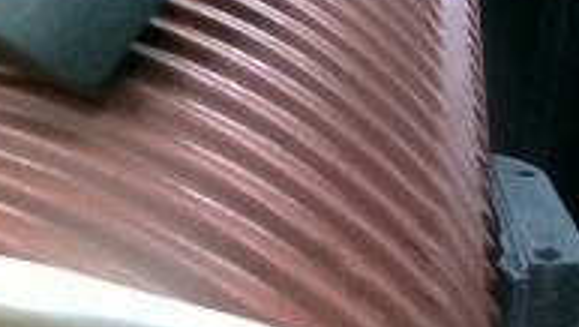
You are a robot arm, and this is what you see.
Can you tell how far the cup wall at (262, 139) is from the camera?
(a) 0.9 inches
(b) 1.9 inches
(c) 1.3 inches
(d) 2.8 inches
d
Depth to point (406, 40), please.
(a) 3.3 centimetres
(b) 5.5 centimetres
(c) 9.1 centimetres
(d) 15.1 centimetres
c
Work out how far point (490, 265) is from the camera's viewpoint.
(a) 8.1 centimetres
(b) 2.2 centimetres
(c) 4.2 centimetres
a
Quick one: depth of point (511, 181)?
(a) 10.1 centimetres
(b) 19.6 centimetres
a
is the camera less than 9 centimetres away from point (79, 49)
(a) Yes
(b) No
a
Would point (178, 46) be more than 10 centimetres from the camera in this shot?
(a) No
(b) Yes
a
